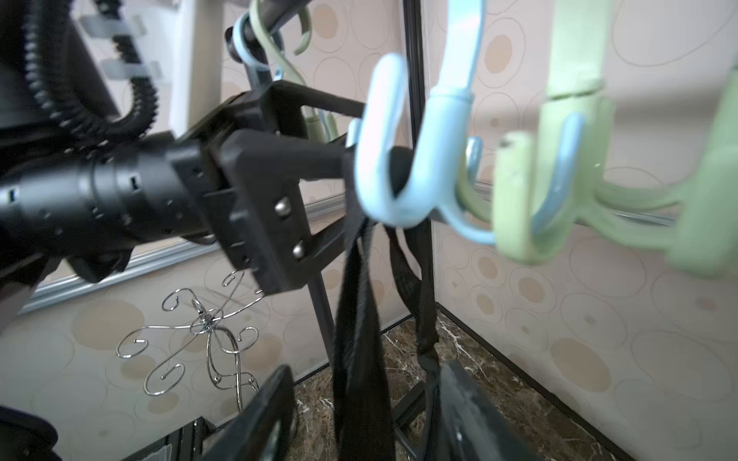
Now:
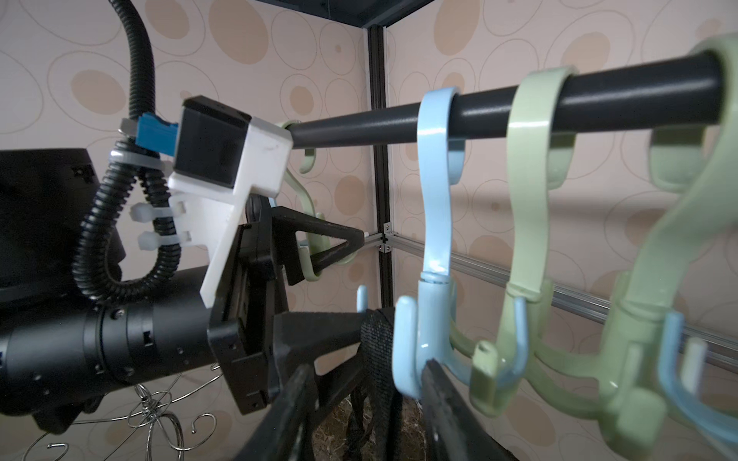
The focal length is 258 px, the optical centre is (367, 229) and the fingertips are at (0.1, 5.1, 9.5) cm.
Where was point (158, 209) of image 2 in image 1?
[112, 22]
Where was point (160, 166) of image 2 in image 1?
out of view
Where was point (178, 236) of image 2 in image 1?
[147, 67]
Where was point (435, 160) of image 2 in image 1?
out of view
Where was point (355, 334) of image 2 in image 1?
[334, 162]
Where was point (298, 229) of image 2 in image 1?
[303, 104]
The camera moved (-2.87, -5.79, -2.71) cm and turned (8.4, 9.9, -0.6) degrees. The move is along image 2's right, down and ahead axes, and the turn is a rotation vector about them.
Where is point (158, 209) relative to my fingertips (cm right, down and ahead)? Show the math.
Same point in image 1: (112, 22)
Lens distortion: small
Without the rotation = (112, 22) rotated by (-8.4, -9.9, 0.6) degrees = (46, 41)
Shift in y = 41 - 209 = -168 px
Pixels from centre = 41 - 229 = -188 px
Depth = (focal length * move down - pixels from centre * move ahead) / shift = (258 * (-5.79) - (-188) * (-2.71)) / (-168) = (-1493.82 - 509.48) / (-168) = -2003.3 / (-168) = 11.9 cm
Right of the camera = (x - centre x) * depth / focal length = (158 - 367) * 11.9 / 258 = -9.6 cm
Down from the camera = (y - centre y) * depth / focal length = (209 - 229) * 11.9 / 258 = -0.9 cm
From the fingertips = (right, down, depth) - fingertips = (-9.6, -0.9, 11.9) - (0.1, 5.1, 9.5) = (-9.7, -6.0, 2.4) cm
Between the fingers? no
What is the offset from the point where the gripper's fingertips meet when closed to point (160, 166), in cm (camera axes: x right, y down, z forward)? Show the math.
Same point in image 1: out of view, so can't triangulate
Depth by eye ~ 11.7 cm
Right of the camera ~ -9.5 cm
Down from the camera ~ -2.7 cm
From the fingertips = (right, down, depth) - fingertips = (-9.5, -2.7, 11.7) - (0.1, 5.1, 9.5) = (-9.6, -7.8, 2.2) cm
Between the fingers? no
